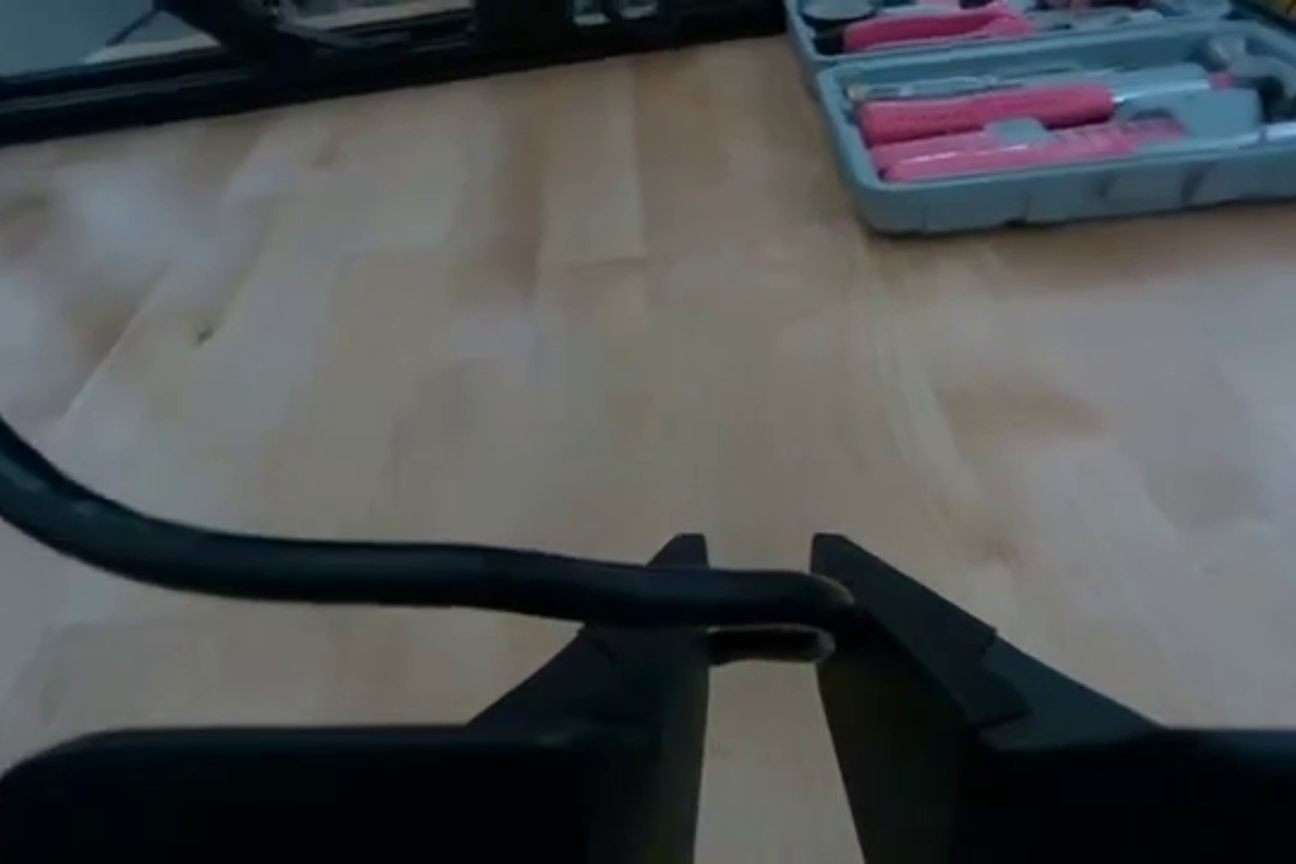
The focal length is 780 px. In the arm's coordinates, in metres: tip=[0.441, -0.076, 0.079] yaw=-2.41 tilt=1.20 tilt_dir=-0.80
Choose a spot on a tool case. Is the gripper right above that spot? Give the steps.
Tool case: pixel (1179, 116)
Going straight down, the gripper lands at: (773, 804)
Gap right in the image ≈ 0.182 m
Gap up in the image ≈ 0.248 m
Image right, in the arm's axes = (cos(yaw), sin(yaw)) = (cos(-2.41), sin(-2.41)) = (-0.744, -0.668)
Image up, in the arm's axes = (-sin(yaw), cos(yaw)) = (0.668, -0.744)
Move = gap right · image right + gap up · image up = 0.182 · (-0.744, -0.668) + 0.248 · (0.668, -0.744) = (0.030, -0.306) m
New position = tip + move = (0.441, -0.076) + (0.030, -0.306) = (0.471, -0.382) m
Distance to move = √(0.030² + (-0.306)²) = 0.307 m
Lined up (within 0.02 m)? 0.307 ≥ 0.02, so no
